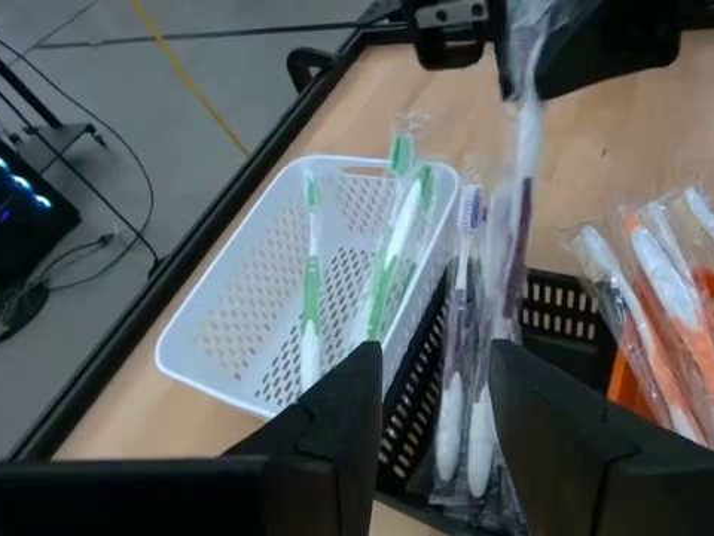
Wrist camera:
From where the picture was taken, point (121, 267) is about 199 centimetres away.
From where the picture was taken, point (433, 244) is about 28 centimetres away.
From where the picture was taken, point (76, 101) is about 321 centimetres away.
